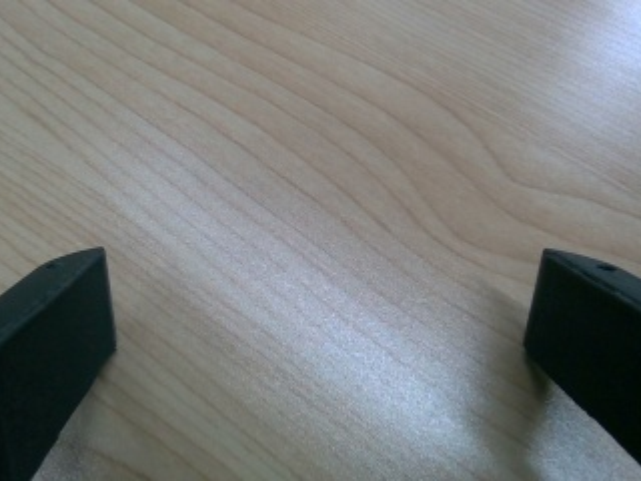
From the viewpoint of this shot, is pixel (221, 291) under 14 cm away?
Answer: yes
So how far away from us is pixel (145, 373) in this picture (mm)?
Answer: 92 mm
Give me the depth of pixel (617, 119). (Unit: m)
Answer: 0.135 m
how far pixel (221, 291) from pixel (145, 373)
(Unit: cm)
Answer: 2.5 cm
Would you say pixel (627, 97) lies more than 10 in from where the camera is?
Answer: no
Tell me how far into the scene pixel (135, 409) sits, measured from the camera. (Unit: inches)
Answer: 3.5 in
